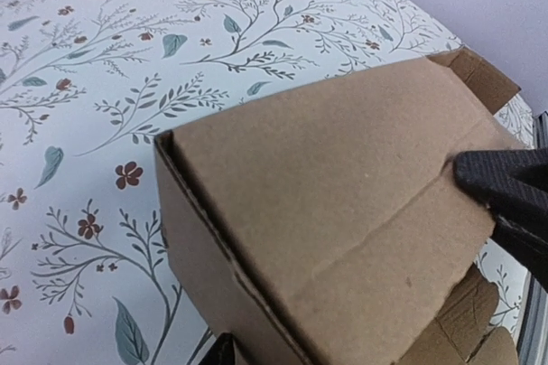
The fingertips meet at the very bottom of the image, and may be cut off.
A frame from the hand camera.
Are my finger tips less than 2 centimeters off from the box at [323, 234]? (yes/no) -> no
